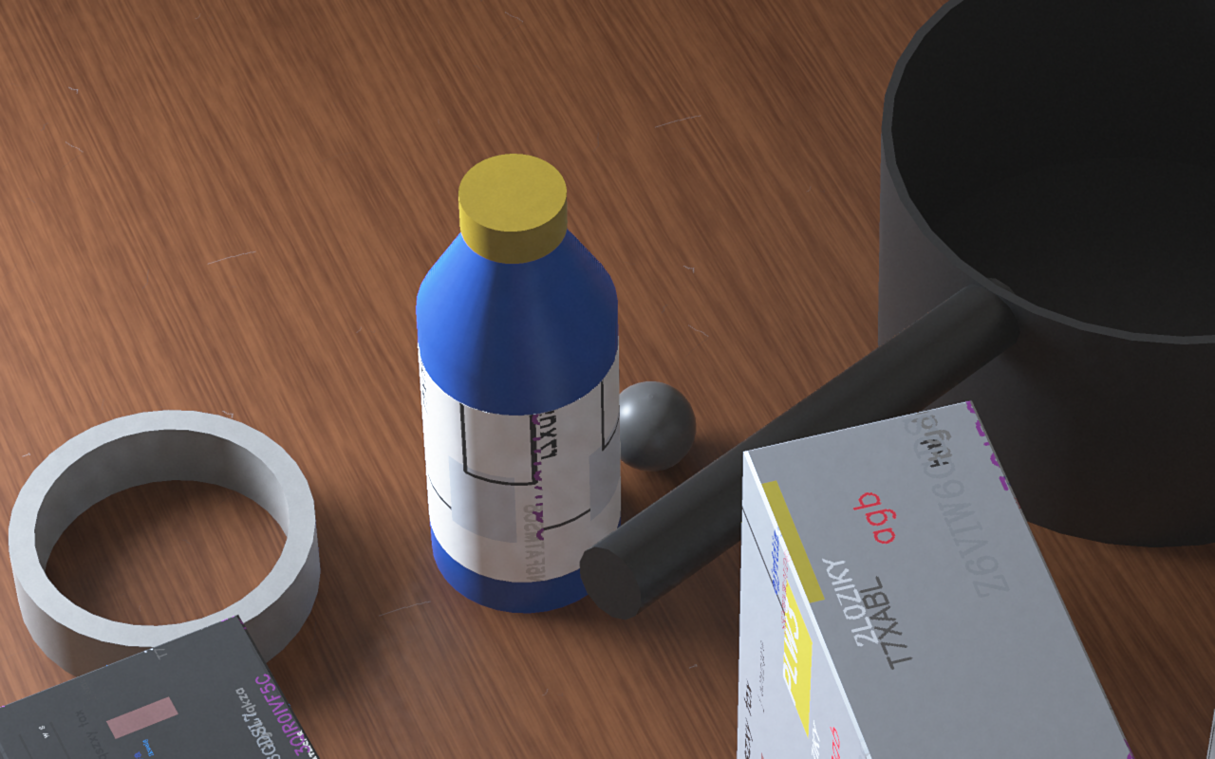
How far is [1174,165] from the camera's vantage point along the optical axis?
1.366 meters

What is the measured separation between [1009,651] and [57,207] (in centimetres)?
49.8

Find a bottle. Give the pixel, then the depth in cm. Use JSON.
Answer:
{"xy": [518, 393], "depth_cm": 117.6}

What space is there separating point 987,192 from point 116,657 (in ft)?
1.094

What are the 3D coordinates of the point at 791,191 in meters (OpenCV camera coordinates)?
(0.060, -0.062, 1.366)

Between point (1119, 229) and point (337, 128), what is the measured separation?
0.855ft

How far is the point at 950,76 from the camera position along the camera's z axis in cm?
130.7

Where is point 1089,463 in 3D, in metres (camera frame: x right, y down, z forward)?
(0.143, 0.025, 1.240)

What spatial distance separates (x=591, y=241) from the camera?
1352mm

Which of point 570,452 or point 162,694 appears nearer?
point 162,694

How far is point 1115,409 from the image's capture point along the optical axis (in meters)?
1.218

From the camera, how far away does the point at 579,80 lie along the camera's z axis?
140.1 cm

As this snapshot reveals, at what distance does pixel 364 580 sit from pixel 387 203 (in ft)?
0.517

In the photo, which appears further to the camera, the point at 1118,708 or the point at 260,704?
the point at 1118,708

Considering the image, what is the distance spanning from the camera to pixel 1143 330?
1.318 metres

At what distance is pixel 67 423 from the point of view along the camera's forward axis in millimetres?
1302

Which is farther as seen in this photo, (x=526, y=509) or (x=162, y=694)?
(x=526, y=509)

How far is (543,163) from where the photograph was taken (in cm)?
116.3
